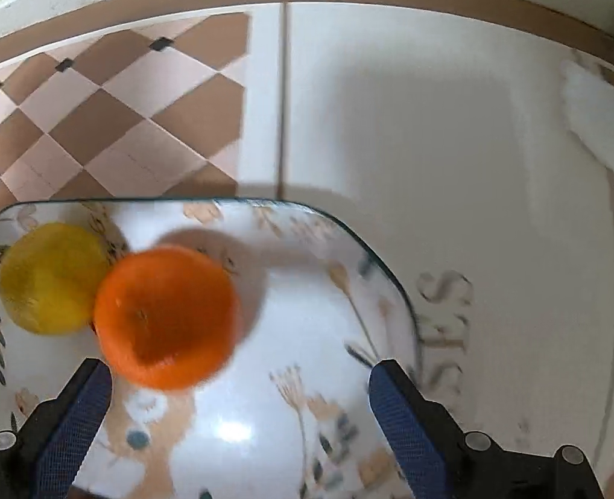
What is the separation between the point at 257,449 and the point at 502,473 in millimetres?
133

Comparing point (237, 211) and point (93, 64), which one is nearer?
point (237, 211)

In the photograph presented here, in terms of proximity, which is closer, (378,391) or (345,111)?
(378,391)

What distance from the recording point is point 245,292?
0.581ft

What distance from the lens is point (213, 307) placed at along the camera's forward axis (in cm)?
14.0

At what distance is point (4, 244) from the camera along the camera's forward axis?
0.176 m

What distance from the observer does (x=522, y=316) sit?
17.9 cm

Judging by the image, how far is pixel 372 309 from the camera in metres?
0.160

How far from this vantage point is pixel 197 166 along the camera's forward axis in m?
0.196

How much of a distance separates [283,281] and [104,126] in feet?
0.499

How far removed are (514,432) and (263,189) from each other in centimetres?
19.8

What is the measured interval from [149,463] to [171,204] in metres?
0.138

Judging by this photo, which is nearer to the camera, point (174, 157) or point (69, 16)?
point (174, 157)

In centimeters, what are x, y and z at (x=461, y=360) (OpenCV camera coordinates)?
(8.3, 5.6, 17.8)

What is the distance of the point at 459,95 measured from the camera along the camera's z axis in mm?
197

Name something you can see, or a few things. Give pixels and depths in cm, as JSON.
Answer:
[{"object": "yellow citrus fruit", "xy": [53, 277], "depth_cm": 13.6}, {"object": "white mat", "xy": [452, 190], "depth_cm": 19.0}, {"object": "floral plate", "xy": [301, 432], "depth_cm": 16.6}]

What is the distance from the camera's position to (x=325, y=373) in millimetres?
170

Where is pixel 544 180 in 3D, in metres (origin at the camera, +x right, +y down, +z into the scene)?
(0.146, -0.041, 0.189)
